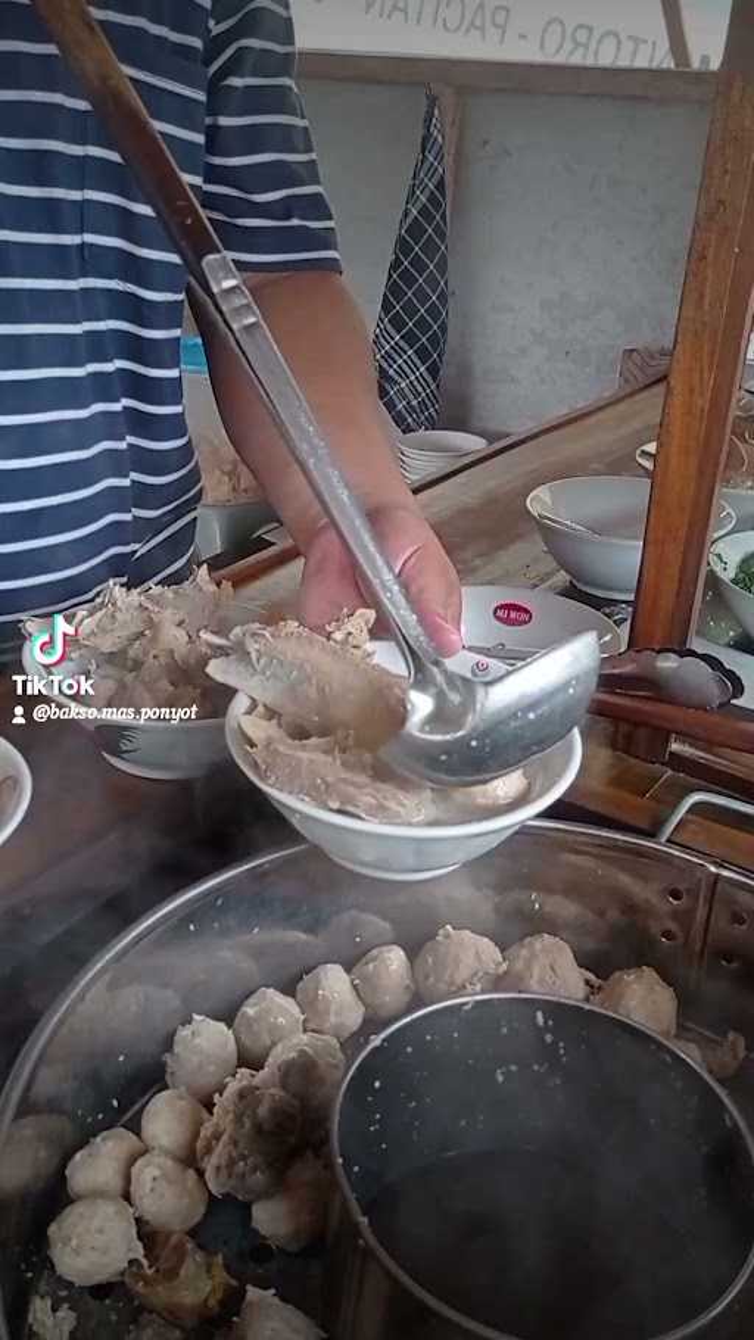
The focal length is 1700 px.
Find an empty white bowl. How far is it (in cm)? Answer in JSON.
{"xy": [608, 526], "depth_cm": 131.8}
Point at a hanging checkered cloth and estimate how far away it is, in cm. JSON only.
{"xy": [416, 292], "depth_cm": 237.3}
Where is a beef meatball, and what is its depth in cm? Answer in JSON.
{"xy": [94, 1240], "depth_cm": 80.0}
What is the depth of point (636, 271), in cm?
238.6
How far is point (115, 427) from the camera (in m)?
1.177
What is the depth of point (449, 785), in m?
0.801
